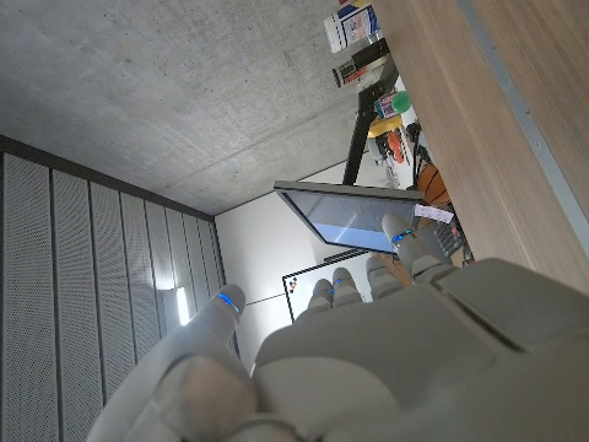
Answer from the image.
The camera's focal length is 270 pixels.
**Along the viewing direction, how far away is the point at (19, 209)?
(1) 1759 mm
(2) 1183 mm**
(2)

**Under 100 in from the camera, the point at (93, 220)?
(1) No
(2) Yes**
(2)

